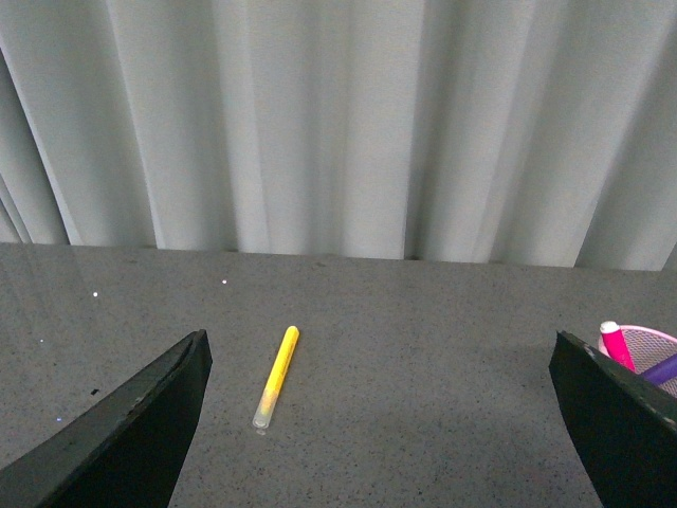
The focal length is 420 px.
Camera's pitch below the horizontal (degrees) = 29
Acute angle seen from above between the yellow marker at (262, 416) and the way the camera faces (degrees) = 8
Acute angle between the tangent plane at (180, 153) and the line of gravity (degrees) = 4
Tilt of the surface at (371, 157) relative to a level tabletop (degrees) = 86
